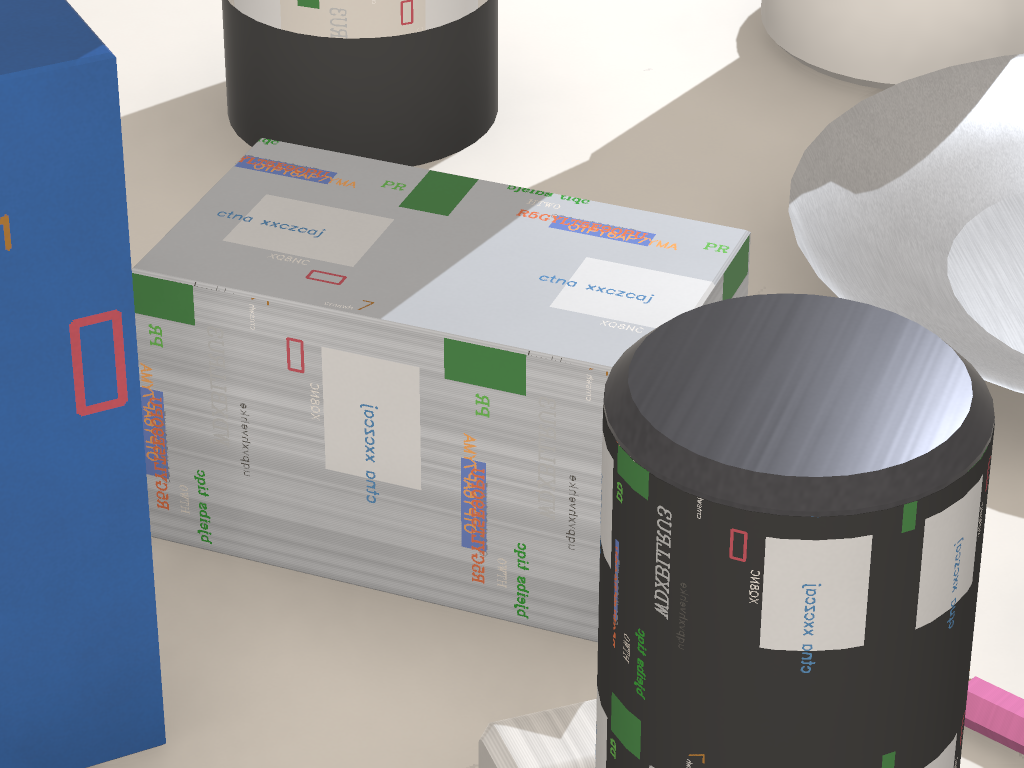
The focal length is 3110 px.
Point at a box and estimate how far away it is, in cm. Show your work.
Pixel: (403, 374)
Edge pixels: (367, 587), (464, 176)
Span in the image = √((464 − 367)² + (587 − 176)²) = 422 px
Physical span ≈ 9.4 cm
Distance = focal length × physical span ÷ span in the image = 3110 × 9.4 ÷ 422 = 69.3 cm
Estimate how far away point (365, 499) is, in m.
0.67
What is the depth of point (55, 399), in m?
0.58
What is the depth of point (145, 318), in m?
0.66
